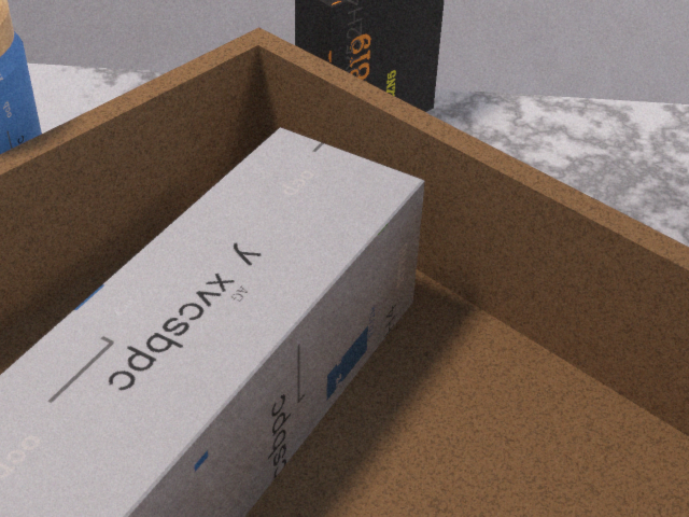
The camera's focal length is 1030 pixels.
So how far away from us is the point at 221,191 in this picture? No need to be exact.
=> 385 millimeters.
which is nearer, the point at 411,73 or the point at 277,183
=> The point at 277,183.
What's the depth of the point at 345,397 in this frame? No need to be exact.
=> 398 millimeters.
